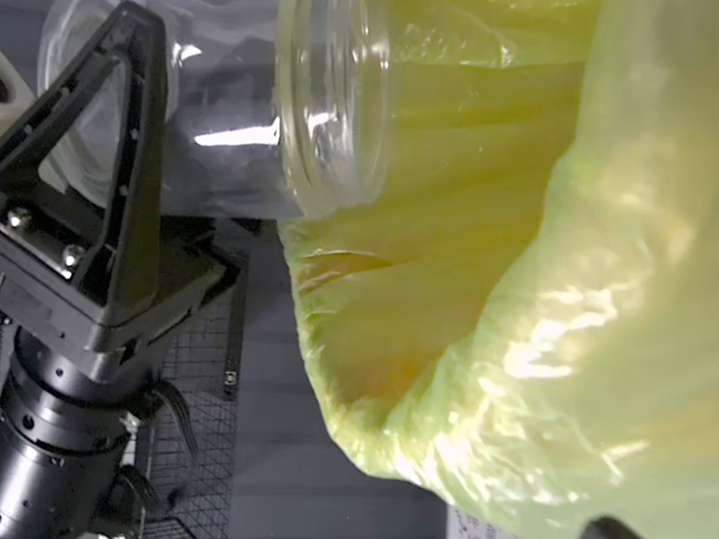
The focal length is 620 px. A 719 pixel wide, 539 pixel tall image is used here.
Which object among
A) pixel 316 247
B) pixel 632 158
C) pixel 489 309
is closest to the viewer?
pixel 632 158

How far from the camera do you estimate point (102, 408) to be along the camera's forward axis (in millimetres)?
216

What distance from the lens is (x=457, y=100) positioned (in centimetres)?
30.7

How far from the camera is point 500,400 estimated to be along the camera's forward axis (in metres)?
0.124

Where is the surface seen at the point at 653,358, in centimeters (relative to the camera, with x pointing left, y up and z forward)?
(-4.4, -1.2, 10.5)

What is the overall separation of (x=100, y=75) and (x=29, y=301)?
0.065 meters

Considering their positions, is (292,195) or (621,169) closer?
(621,169)

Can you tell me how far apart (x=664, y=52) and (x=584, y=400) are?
55mm

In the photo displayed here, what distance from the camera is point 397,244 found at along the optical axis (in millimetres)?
288

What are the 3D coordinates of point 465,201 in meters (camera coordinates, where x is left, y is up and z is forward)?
(-0.048, 0.032, 0.306)

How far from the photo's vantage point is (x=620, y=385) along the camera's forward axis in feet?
0.359

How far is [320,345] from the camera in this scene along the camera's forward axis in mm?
253

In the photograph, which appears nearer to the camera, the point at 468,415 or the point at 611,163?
the point at 611,163

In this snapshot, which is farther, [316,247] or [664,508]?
[316,247]

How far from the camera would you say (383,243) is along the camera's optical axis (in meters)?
0.287

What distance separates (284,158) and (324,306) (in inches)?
3.72

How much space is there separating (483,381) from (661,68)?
0.061 m

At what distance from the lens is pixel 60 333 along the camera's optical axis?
172 mm

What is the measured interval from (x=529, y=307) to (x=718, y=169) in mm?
34

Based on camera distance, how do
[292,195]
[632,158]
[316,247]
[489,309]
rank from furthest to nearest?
[316,247] → [292,195] → [489,309] → [632,158]

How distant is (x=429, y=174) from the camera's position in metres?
0.307

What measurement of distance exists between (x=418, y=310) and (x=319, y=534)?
23.33 inches

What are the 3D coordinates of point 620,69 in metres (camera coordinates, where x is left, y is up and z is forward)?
(-0.036, 0.026, 0.090)
